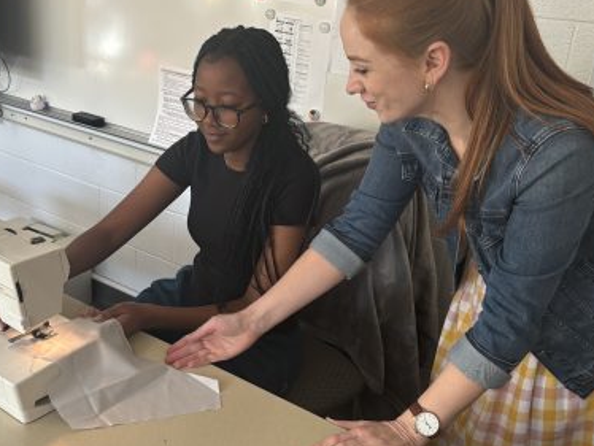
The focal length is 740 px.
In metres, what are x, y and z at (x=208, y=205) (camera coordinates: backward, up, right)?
(-1.62, 0.04, -0.20)

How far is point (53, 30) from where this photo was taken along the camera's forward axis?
8.38 feet

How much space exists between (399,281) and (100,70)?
1424 mm

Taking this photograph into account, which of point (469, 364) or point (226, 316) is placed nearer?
point (469, 364)

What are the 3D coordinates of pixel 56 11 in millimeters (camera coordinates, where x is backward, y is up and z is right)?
(-2517, 736, -838)

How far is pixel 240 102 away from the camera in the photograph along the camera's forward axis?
146cm

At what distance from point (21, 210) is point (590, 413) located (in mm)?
2385

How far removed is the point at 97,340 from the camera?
1.14 metres

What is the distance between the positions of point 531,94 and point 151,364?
706 mm

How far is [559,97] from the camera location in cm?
106

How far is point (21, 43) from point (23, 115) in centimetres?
27

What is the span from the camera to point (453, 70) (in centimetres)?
107

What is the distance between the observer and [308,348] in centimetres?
170

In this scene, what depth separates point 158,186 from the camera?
1685mm

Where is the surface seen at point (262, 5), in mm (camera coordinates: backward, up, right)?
(-2038, 605, -96)

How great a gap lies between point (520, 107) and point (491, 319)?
302mm

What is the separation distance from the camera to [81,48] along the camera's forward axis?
8.19 ft

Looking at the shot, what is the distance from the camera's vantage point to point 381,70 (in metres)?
1.05

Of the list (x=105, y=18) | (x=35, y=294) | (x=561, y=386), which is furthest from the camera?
(x=105, y=18)

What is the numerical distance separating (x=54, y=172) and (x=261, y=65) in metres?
1.58

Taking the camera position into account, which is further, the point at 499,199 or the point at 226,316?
the point at 226,316

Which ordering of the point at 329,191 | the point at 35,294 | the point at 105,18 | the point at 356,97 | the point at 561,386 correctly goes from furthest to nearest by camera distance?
the point at 105,18
the point at 356,97
the point at 329,191
the point at 561,386
the point at 35,294

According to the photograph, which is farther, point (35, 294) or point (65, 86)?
point (65, 86)
